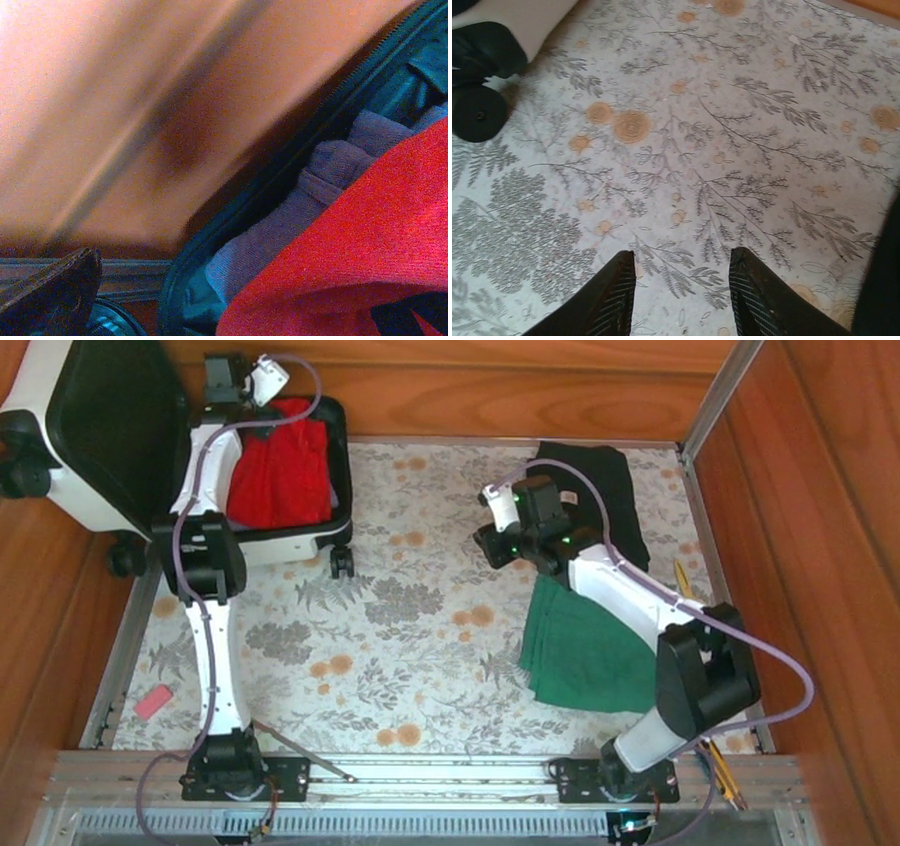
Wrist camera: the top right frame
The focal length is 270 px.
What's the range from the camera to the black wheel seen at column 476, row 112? 25.8 cm
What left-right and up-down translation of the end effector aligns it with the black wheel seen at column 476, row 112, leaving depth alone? left 19.5 cm and up 0.5 cm
